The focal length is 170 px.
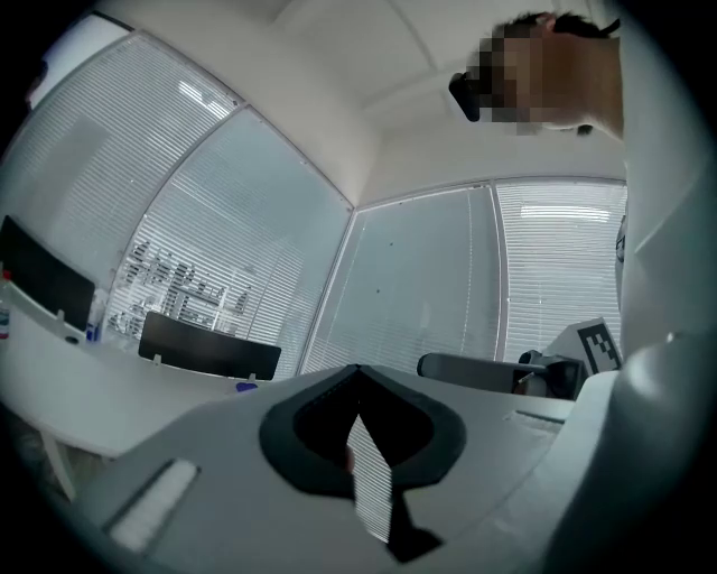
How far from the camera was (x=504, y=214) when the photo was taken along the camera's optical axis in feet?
2.474

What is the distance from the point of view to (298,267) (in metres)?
1.125

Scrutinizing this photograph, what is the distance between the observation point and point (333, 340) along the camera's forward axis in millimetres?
1105

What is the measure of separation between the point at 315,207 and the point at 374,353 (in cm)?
109.5

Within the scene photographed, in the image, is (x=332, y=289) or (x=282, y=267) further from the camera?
(x=332, y=289)

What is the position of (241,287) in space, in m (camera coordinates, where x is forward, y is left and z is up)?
(0.837, 0.667, -0.018)

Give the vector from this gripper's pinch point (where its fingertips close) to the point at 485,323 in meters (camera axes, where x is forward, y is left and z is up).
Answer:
(0.549, -0.564, -0.125)

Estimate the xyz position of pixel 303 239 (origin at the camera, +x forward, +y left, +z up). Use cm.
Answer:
(113.4, 40.1, 31.7)

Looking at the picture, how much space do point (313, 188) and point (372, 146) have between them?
1155 mm

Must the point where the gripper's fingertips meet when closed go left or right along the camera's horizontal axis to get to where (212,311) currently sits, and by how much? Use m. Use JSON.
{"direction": "left", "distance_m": 0.781}

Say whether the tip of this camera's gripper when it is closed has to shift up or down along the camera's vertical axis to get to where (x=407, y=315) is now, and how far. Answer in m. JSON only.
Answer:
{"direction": "down", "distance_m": 0.116}

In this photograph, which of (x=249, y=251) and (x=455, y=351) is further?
(x=249, y=251)

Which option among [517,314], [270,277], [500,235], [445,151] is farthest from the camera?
[445,151]

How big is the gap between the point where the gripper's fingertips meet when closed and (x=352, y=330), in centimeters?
97.4

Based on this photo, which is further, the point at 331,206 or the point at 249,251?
the point at 331,206

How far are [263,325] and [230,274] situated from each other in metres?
0.367

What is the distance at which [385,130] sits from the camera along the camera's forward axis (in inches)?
74.23

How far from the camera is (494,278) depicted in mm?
699

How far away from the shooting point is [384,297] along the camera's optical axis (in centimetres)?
101.0

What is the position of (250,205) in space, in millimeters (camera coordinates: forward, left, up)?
(833, 639, 459)

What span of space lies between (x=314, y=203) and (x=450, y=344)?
1271 mm

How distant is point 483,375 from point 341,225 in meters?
1.455

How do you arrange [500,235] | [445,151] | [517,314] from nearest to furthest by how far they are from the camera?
[517,314], [500,235], [445,151]

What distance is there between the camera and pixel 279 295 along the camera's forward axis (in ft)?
3.366

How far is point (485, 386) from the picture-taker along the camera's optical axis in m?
0.090

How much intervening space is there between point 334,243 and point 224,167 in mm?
931

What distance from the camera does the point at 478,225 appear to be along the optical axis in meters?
0.828
